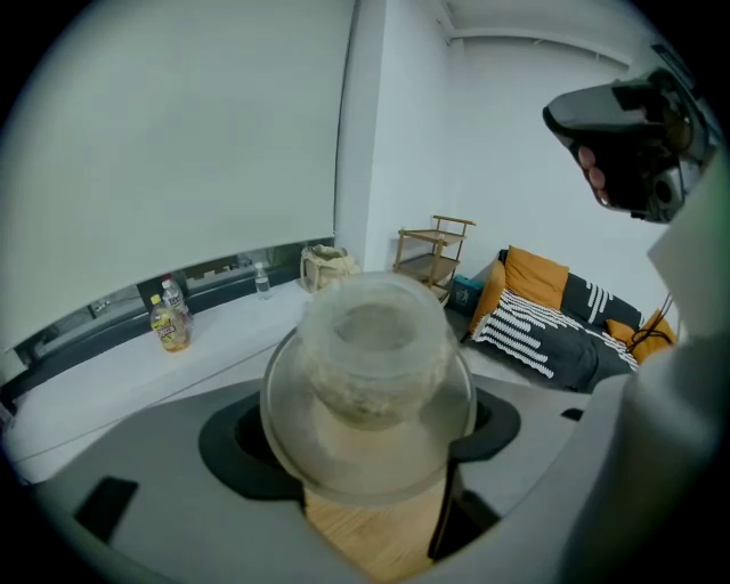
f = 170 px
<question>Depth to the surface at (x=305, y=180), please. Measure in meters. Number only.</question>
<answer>0.697</answer>
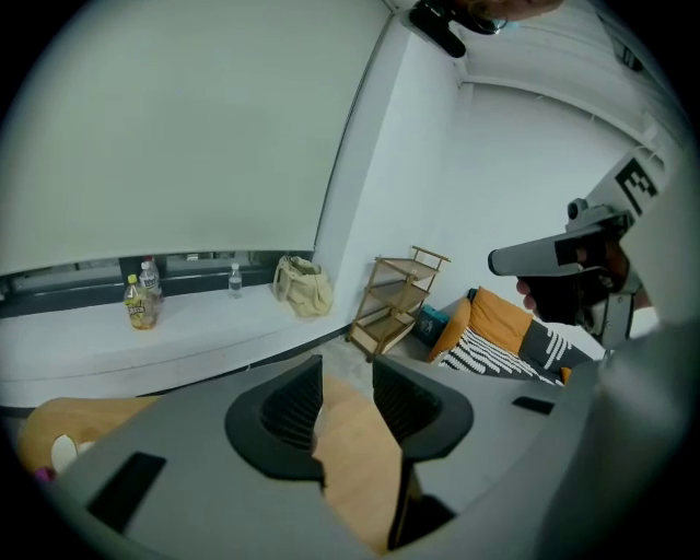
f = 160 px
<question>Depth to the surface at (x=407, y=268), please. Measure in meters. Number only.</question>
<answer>1.071</answer>
